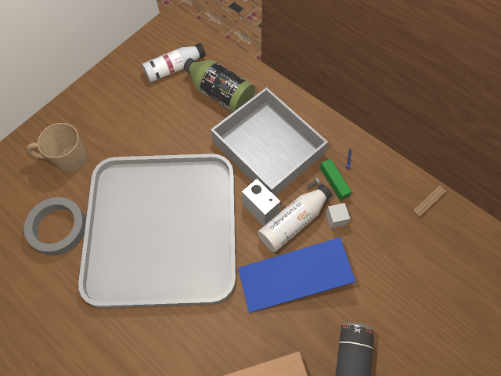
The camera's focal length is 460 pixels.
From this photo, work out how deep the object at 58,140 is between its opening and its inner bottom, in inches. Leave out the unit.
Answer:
3
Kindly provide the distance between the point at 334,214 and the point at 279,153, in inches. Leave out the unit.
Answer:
7
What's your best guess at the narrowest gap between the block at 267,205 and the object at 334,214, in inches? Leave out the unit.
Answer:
3
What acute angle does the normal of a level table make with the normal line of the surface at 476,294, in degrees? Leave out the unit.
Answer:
0
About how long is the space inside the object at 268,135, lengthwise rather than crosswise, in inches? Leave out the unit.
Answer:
6
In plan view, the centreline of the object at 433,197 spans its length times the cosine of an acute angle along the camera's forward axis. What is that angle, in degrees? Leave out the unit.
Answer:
49
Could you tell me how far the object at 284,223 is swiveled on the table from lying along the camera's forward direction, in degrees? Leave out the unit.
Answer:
50
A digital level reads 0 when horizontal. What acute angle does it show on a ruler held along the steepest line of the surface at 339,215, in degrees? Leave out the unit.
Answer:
0
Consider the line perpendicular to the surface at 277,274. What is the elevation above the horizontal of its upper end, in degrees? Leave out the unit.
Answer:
79
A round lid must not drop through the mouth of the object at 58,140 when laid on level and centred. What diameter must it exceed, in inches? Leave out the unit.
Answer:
3
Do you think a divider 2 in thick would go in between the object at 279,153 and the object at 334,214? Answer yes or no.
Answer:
yes
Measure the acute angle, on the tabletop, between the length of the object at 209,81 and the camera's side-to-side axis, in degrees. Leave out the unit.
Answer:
37
